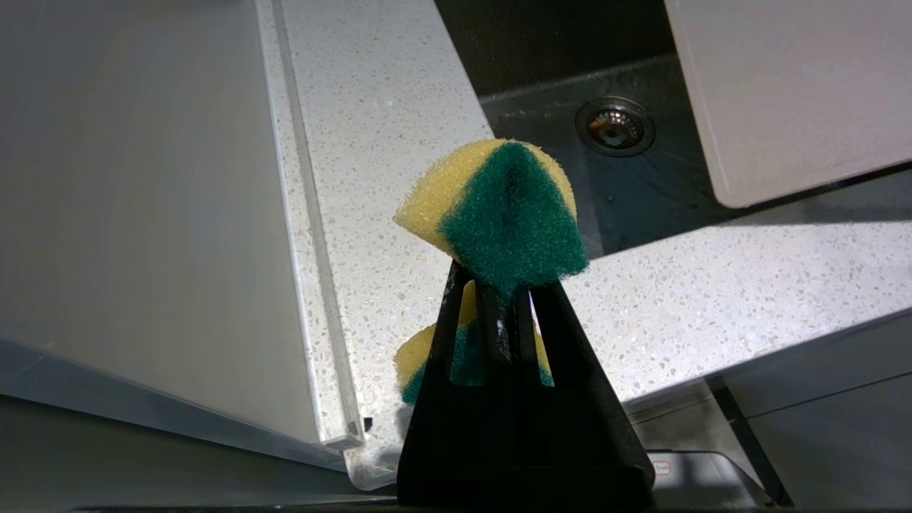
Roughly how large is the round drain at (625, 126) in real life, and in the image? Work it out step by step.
Real size: about 11.8 cm
Endpoints: (576, 126), (653, 126)
Size in the image = 653 - 576 = 77 px
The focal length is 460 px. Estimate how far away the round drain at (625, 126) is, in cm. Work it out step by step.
Depth = focal length * real size / size in the image = 460 * 11.8 / 77 = 70.5 cm
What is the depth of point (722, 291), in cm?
31.9
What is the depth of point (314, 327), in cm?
30.9
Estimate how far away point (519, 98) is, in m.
0.716
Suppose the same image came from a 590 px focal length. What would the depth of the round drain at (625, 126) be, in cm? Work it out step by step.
Depth = focal length * real size / size in the image = 590 * 11.8 / 77 = 90.4 cm
